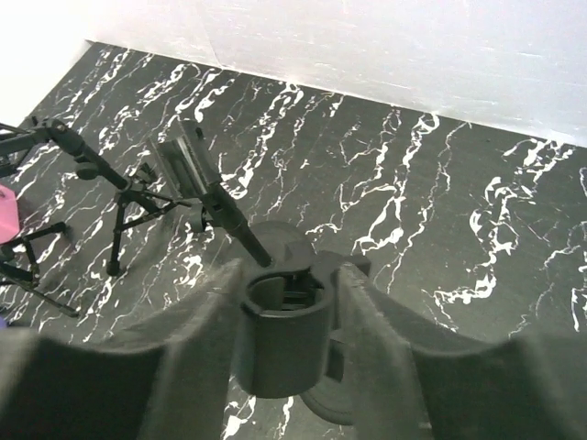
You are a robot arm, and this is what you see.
1. From the point at 565,166, how far is the point at 500,44, in millimetres? Answer in JSON.
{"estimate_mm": 160}
2. What is the range offset of the point at 295,165 behind the point at 500,44, in millimetres? Answer in JSON.
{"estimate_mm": 132}
3. What's the camera depth reading for the point at 155,40, in millimetres? Answer in JSON.
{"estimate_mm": 665}
4. Where along the depth axis is the point at 398,357, counting from the camera, in millimetres? Answer in JSON.
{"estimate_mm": 68}
5. What's the distance from my viewpoint to the point at 565,166, in millimetres? Answer in JSON.
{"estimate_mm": 408}
6. What is the distance between the camera and the point at 277,193, in millimetres? Answer in JSON.
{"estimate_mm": 486}
